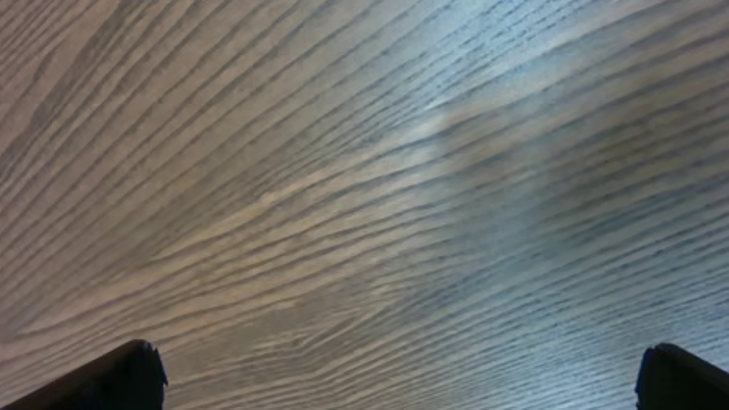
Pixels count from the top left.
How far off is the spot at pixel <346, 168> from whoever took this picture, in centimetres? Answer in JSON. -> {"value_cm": 23}
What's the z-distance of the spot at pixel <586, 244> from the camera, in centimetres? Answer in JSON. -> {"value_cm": 20}
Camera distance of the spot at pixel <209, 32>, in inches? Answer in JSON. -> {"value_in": 9}
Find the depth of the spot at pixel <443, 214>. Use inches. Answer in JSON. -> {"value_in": 9}
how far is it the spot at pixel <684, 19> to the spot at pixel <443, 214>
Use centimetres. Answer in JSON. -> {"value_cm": 12}
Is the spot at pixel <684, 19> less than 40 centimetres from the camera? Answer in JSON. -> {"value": true}
